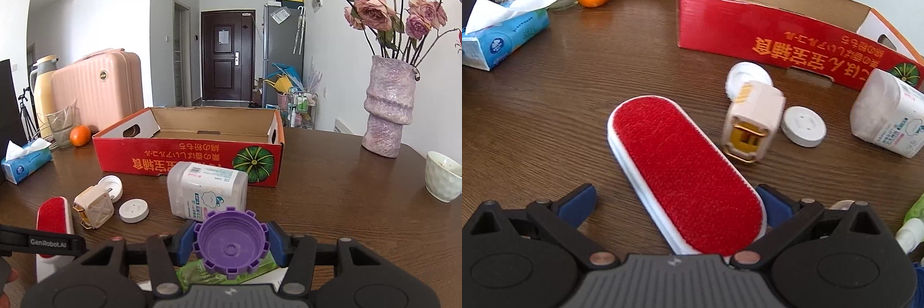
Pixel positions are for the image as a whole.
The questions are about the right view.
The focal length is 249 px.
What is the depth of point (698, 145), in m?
0.150
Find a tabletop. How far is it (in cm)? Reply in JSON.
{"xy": [545, 110], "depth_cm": 20.8}
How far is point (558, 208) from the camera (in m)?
0.096
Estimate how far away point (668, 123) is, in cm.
16.1
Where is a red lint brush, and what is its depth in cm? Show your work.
Position in the image: (683, 171)
Endpoints: (641, 202), (720, 151)
Apparent span = √((720 - 641)² + (202 - 151)²) = 94 px
Physical span ≈ 5.4 cm
Depth = focal length × physical span / apparent span = 249 × 5.4 / 94 = 14.3 cm
